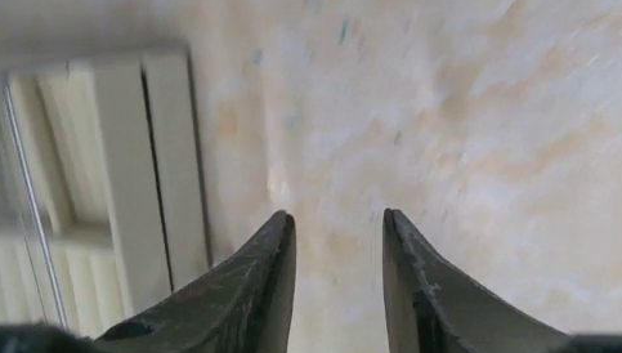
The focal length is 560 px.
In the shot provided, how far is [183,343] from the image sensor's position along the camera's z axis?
68mm

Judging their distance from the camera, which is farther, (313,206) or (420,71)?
(313,206)

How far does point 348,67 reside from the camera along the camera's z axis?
0.249 meters

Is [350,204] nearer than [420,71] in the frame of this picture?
No

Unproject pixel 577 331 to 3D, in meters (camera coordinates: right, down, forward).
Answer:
(0.120, 0.070, 0.245)

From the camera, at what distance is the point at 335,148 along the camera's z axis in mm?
264

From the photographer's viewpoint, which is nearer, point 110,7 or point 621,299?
point 621,299

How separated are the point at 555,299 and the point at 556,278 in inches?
0.40

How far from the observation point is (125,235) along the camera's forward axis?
0.257 metres

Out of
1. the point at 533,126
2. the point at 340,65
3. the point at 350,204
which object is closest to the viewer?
the point at 533,126

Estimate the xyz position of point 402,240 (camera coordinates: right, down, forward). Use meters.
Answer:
(0.019, 0.013, 0.117)

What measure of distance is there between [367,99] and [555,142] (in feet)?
0.272

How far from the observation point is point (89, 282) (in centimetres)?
27.2

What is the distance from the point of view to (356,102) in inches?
9.93

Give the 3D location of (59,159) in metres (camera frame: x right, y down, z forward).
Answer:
(-0.125, -0.009, 0.288)

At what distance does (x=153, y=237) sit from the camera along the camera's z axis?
0.892 feet

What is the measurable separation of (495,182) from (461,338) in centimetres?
18.3

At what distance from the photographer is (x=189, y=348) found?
0.208ft

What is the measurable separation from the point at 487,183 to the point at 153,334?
0.195 metres

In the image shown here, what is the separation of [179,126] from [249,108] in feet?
0.117

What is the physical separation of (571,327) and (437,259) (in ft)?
0.577

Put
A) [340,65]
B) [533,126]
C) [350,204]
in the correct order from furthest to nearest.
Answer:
[350,204], [340,65], [533,126]

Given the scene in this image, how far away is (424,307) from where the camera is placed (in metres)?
0.084
